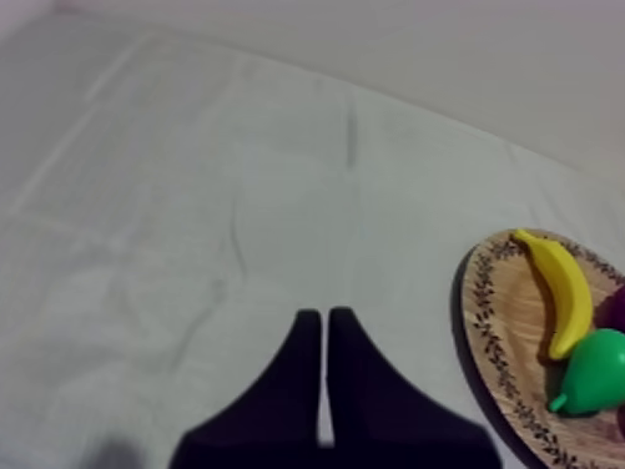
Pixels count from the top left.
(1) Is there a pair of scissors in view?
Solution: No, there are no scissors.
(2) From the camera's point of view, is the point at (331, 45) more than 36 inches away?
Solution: no
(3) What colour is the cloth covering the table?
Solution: The cloth is white or pale grey.
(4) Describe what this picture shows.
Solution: A dark gripper points over a table covered in a pale cloth, with a patterned round wooden board at the right holding a yellow banana, a green pear-like object and something dark purple partly out of view.
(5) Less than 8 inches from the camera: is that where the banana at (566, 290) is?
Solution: no
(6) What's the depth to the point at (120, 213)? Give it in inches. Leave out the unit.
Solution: 14.9
